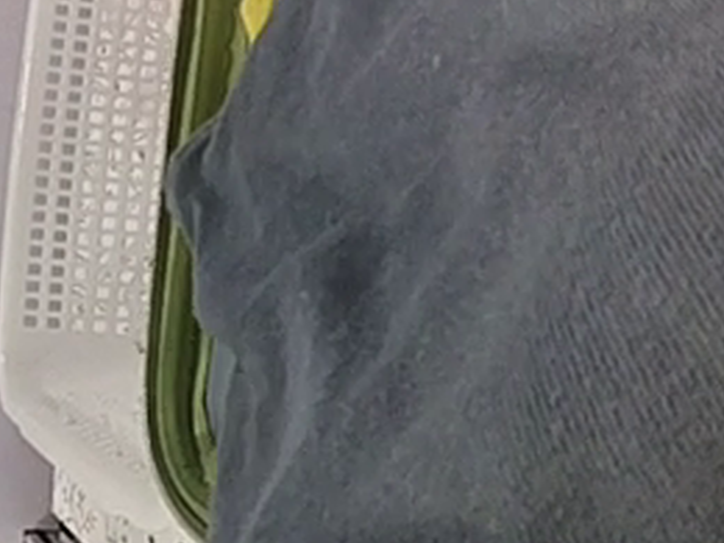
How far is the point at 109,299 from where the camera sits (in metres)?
0.56

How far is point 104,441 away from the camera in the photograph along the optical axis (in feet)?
1.42

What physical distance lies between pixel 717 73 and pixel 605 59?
17 mm

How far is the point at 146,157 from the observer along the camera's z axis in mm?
563

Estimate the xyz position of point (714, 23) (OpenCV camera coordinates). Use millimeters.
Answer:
(39, -26, 96)

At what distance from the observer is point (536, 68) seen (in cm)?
12.0

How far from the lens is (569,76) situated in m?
0.11

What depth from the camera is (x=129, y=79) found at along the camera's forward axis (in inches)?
21.96

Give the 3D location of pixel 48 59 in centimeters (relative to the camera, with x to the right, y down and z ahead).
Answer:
(-18.4, -12.6, 53.2)

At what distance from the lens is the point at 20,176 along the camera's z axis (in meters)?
0.53

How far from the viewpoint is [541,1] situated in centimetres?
12.3

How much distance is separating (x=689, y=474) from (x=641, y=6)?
0.06 metres

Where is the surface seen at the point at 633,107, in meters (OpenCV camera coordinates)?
(0.030, -0.018, 0.101)

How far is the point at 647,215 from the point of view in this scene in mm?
93
